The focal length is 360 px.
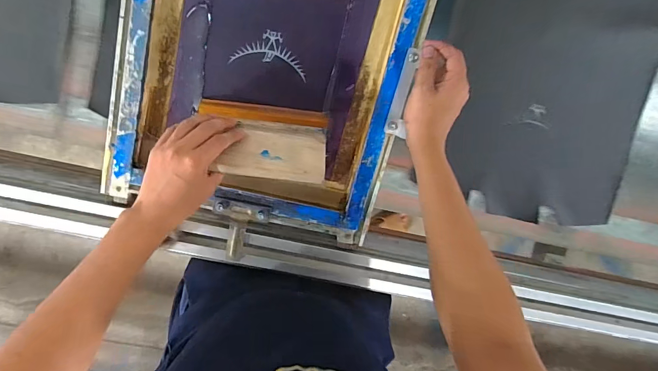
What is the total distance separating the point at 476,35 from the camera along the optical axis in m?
0.766

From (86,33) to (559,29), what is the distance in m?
0.788

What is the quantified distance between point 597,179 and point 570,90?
0.529 feet

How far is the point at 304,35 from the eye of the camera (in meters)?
0.497

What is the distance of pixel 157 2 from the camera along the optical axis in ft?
1.519

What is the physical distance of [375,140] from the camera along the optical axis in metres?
0.525

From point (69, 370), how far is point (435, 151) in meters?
0.445

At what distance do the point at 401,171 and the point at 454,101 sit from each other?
186 mm

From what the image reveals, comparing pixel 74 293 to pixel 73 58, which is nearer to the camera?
pixel 74 293

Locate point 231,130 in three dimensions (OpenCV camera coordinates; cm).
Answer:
(-12.5, -7.1, 45.2)

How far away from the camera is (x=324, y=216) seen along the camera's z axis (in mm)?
554

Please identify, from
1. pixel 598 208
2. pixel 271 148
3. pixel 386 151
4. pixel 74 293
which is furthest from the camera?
pixel 598 208

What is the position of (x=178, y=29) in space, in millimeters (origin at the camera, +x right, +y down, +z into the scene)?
(-207, -214, 479)

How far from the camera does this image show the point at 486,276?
397 millimetres

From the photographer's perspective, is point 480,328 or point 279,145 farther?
point 279,145

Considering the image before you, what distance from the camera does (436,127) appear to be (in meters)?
0.438

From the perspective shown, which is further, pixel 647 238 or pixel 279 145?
pixel 647 238

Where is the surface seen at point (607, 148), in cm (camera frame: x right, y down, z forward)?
(46.1, -6.3, 62.5)

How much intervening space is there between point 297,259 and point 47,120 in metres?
0.425

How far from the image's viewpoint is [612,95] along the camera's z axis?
616 millimetres

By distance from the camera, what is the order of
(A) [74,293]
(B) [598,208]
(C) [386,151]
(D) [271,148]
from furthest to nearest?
(B) [598,208]
(C) [386,151]
(D) [271,148]
(A) [74,293]

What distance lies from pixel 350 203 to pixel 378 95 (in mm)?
165

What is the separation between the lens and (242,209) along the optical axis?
0.540m
